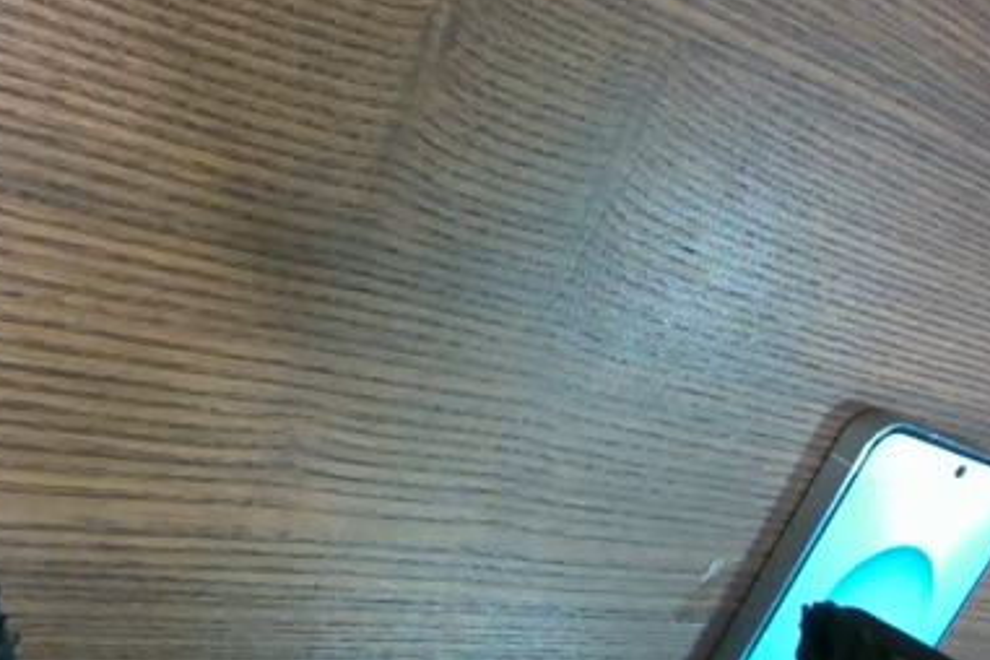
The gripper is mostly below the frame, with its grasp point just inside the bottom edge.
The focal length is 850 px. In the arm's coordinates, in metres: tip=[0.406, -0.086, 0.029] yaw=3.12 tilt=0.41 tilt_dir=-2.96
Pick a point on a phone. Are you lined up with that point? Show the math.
Phone: pixel (913, 510)
Going straight down, the gripper lands at: (306, 467)
Gap right in the picture ≈ 0.138 m
Gap up in the picture ≈ -0.038 m
Picture right, in the arm's axes = (cos(yaw), sin(yaw)) = (cos(3.12), sin(3.12)) = (-1.000, 0.022)
Picture up, in the arm's axes = (-sin(yaw), cos(yaw)) = (-0.022, -1.000)
Move = gap right × picture right + gap up × picture up = 0.138 × (-1.000, 0.022) + (-0.038) × (-0.022, -1.000) = (-0.137, 0.041) m
Target = tip + move = (0.406, -0.086) + (-0.137, 0.041) = (0.269, -0.045) m
Distance to move = √((-0.137)² + 0.041²) = 0.143 m
Lined up (within 0.02 m)? 0.143 ≥ 0.02, so no
